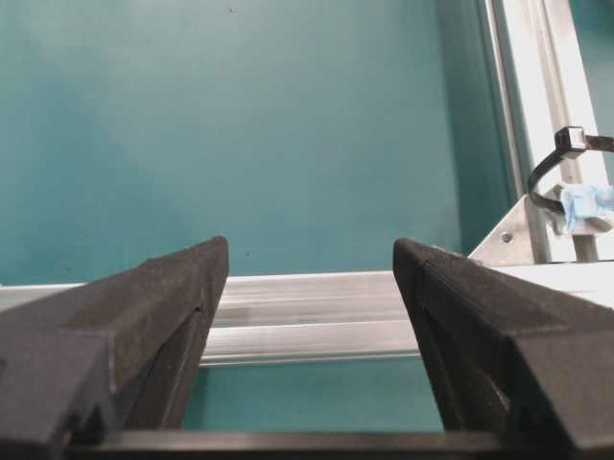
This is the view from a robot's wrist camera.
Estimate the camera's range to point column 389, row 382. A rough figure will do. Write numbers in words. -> Twenty-four centimetres
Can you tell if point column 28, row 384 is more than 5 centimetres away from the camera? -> Yes
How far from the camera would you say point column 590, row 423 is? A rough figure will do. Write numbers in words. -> Nine centimetres
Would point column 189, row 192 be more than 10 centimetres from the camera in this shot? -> Yes
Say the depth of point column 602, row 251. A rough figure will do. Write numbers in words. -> Twenty-three centimetres
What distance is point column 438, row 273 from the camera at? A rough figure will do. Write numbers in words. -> Thirteen centimetres
